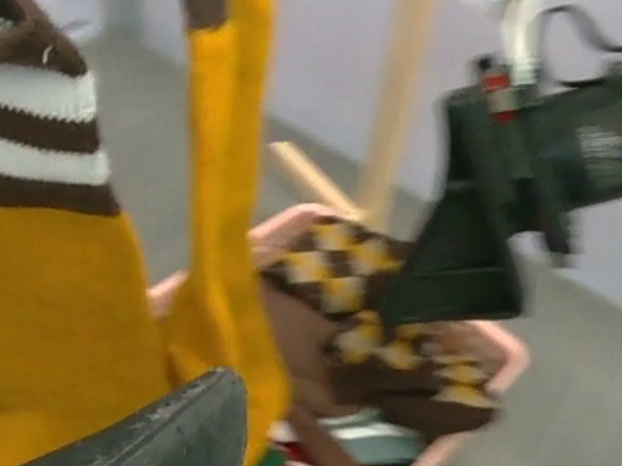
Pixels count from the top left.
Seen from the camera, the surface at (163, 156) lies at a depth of 74.9 cm.
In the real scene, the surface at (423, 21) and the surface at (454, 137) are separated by 24.6 cm, point to point.
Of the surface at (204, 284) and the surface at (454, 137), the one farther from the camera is the surface at (454, 137).
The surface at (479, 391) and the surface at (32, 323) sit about 30.1 cm from each other.
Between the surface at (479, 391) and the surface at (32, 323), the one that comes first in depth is the surface at (32, 323).
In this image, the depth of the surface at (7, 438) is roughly 27.1 cm.
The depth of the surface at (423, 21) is 52.9 cm.
